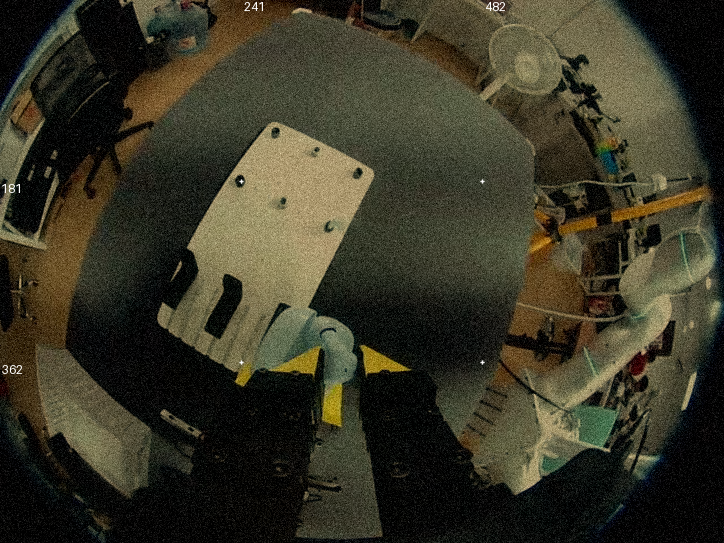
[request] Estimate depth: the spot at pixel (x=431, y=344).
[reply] approx. 0.297 meters
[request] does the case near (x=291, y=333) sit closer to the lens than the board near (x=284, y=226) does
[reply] yes
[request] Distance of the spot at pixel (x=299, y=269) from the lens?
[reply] approx. 0.263 meters
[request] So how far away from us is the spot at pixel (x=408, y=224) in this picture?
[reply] approx. 0.307 meters
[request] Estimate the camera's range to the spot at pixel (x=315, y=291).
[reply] approx. 0.265 meters
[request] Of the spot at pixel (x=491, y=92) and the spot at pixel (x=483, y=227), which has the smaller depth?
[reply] the spot at pixel (x=483, y=227)
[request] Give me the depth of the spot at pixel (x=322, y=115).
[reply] approx. 0.297 meters
